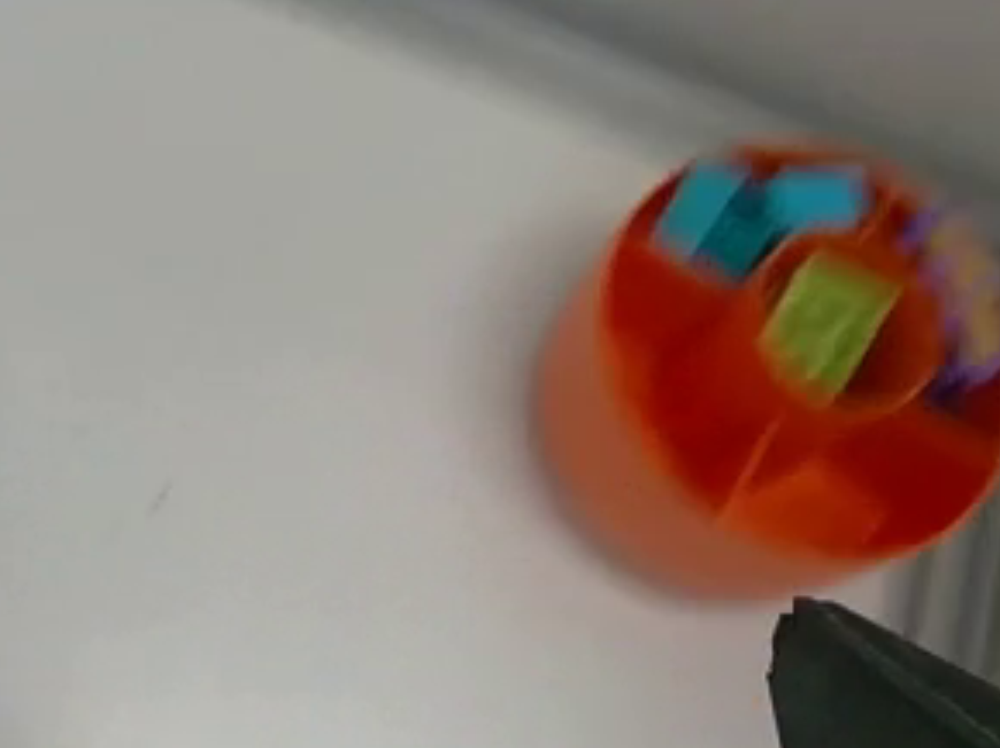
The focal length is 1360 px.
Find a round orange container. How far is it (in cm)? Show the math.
Pixel: (729, 480)
Opposite edges: (663, 183), (860, 569)
Apparent size = sqrt((860 - 663)**2 + (569 - 183)**2) = 433 px
Actual size ~ 14.2 cm
Distance = focal length * actual size / apparent size = 1360 * 14.2 / 433 = 44.6 cm
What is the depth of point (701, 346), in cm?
45.1
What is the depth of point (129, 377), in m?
0.50
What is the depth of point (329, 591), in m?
0.49
